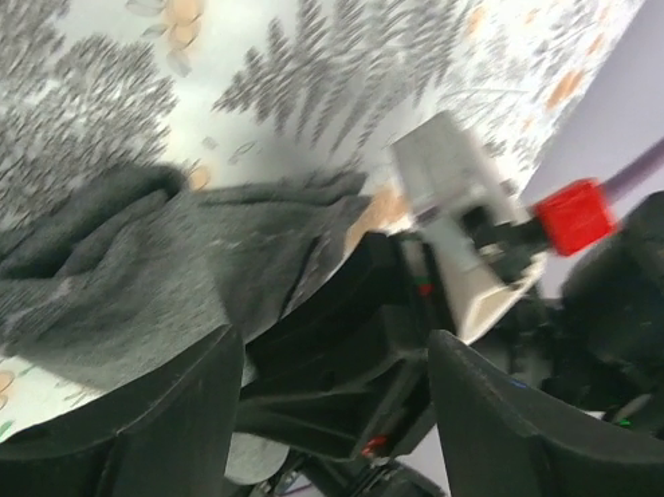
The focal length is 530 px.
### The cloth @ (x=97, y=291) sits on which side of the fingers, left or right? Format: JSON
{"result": "left"}

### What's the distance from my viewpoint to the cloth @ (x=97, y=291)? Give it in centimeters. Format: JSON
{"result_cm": 15.6}

